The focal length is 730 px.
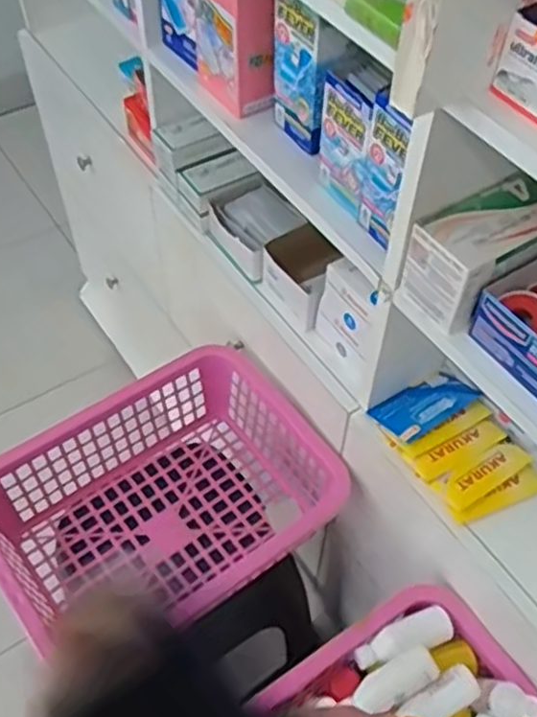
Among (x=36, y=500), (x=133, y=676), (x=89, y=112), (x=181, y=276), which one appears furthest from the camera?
(x=89, y=112)

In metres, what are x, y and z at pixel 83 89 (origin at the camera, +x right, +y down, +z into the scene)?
(-0.357, -0.522, 1.438)

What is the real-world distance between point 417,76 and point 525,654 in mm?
648

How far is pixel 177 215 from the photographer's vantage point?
1.082 m

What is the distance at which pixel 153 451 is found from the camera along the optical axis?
42.67 inches

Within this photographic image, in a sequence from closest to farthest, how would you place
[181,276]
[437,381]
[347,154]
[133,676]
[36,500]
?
[133,676] → [347,154] → [437,381] → [36,500] → [181,276]

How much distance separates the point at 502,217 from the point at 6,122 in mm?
1943

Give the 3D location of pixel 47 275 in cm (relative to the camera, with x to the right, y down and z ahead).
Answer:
(-65.1, -24.4, 218.0)

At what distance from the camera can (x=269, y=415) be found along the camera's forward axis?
1022 millimetres

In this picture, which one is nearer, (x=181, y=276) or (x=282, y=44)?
(x=282, y=44)

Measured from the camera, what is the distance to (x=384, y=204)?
2.266ft

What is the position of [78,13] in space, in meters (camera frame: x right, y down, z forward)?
(-0.328, -0.596, 1.286)

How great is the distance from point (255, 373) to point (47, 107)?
0.795 meters

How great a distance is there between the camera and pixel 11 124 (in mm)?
2211

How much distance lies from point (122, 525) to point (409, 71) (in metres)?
0.738

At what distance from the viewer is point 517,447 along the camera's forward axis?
82.8cm

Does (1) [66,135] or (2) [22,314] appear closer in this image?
(1) [66,135]

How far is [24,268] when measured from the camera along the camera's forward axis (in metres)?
2.162

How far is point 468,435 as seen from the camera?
0.823m

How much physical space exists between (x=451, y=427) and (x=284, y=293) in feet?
0.909

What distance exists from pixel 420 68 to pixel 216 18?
40.8 centimetres

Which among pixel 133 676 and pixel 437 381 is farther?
pixel 437 381

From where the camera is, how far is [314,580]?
1294 millimetres
